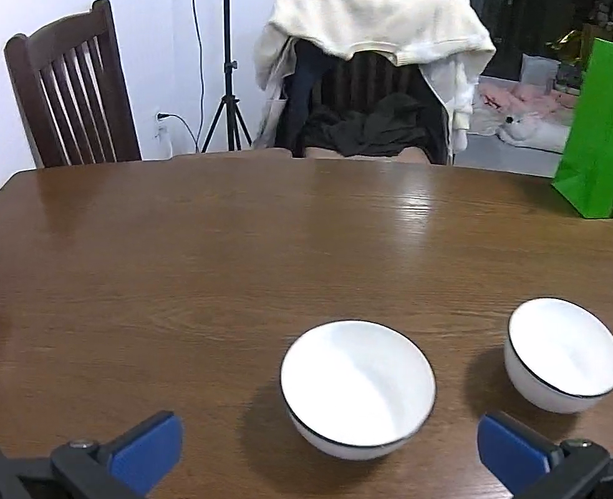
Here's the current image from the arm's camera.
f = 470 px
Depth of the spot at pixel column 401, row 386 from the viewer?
~36.2 cm

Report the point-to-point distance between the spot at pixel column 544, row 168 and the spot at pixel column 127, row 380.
~275.6 cm

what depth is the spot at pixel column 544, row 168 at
~254.6 cm

